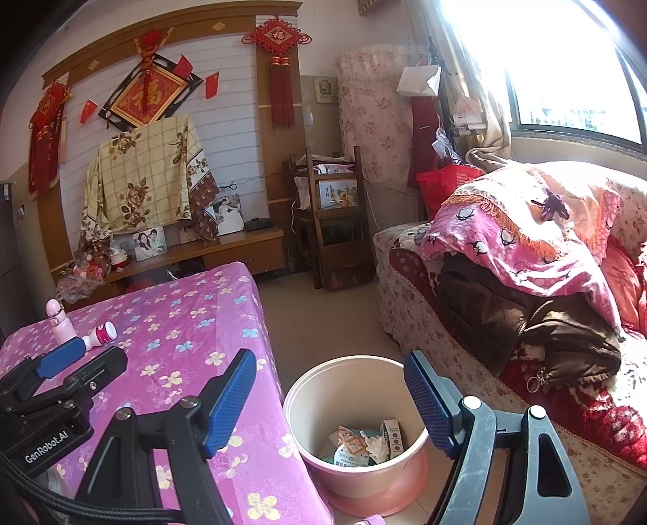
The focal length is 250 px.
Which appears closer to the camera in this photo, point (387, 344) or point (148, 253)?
point (387, 344)

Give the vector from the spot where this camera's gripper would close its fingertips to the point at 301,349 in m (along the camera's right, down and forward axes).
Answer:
(-0.118, 0.259, 0.974)

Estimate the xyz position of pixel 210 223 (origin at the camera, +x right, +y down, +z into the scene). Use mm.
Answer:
(-800, -417, 1526)

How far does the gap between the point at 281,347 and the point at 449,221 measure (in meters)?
0.888

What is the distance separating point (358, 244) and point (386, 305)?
2.103 ft

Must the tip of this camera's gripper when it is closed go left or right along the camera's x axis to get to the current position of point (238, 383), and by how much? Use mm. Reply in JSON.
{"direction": "left", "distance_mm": 39}

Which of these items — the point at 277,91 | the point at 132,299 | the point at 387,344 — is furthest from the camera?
the point at 277,91

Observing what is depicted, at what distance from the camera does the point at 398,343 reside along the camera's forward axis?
42.19 inches

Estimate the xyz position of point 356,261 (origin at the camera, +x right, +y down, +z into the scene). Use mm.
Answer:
(183, -149, 1589)

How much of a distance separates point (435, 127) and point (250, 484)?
4.965ft

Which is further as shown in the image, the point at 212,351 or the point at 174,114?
the point at 174,114

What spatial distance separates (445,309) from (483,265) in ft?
0.503

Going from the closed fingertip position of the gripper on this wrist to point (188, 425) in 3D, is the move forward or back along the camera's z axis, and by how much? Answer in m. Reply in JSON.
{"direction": "back", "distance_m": 0.066}

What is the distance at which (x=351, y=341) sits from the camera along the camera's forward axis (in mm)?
1123

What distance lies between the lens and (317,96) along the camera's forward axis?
159.8 centimetres

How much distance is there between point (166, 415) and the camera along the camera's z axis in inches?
2.60

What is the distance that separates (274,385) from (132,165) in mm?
1765

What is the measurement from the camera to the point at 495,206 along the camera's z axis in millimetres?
531

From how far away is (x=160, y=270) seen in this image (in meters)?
1.431

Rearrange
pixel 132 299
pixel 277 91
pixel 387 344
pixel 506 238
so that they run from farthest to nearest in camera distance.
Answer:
pixel 277 91, pixel 387 344, pixel 132 299, pixel 506 238

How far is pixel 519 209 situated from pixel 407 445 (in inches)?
27.33

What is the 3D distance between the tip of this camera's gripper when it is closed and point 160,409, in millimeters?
341

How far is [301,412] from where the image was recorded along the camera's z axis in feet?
1.474

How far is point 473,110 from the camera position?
0.974 metres

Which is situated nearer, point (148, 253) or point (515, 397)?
point (515, 397)

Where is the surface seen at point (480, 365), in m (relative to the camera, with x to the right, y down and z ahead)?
(0.384, 0.202, 0.516)

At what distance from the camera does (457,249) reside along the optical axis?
52.8 cm
